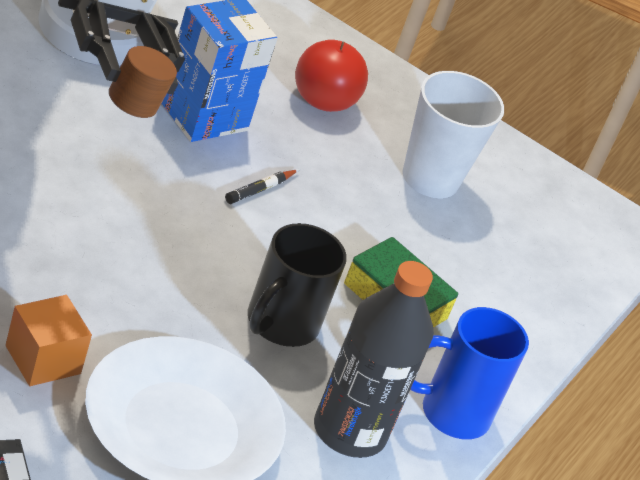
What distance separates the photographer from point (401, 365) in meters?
1.742

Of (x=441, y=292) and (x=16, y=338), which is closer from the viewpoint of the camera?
(x=16, y=338)

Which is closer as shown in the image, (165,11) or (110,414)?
(110,414)

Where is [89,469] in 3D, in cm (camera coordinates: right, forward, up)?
(-19.5, 172.7, -19.4)

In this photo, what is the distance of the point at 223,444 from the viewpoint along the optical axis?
1.782m

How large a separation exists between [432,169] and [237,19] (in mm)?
251

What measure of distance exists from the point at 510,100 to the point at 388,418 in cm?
208.4

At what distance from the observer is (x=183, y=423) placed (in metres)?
1.788

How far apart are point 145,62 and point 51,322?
0.262 metres

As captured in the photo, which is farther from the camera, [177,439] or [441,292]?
[441,292]

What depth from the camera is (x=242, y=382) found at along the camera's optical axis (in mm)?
1827

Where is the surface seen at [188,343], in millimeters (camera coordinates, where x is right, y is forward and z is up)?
(-118, 1836, -93)

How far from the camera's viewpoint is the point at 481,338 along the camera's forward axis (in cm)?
187.3

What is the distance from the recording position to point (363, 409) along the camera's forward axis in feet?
5.832

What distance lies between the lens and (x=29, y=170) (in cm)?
197.9

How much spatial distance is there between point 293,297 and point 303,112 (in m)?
0.357

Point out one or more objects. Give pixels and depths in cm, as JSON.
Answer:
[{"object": "plate", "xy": [185, 411], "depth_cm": 179.9}, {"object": "cylinder", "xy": [142, 82], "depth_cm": 164.1}]

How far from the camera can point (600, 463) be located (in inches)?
125.02
